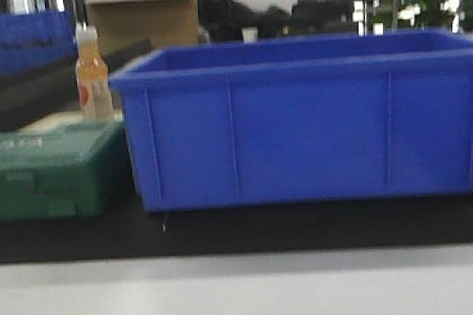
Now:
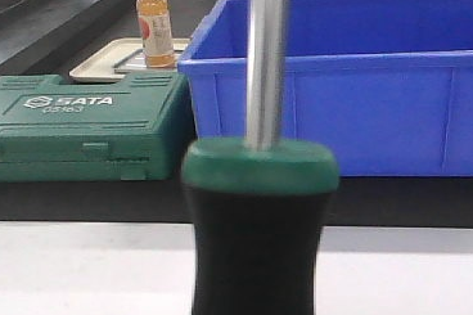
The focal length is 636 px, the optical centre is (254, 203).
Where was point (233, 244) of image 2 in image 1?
moved
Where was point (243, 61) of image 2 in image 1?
[177, 73]
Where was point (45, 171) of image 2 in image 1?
out of view
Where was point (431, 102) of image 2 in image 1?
[370, 115]
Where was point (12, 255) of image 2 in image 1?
out of view
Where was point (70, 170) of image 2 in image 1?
out of view
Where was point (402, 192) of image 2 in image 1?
[350, 214]
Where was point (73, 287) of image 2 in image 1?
out of view
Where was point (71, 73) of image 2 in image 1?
hidden
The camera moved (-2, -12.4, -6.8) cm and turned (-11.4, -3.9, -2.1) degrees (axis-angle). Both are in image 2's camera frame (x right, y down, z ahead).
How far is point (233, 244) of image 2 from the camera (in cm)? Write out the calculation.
In image 1: it moved, so can't triangulate
Depth by eye ≈ 9.7 cm
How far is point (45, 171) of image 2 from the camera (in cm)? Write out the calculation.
In image 1: out of view, so can't triangulate
Depth by eye ≈ 90.3 cm
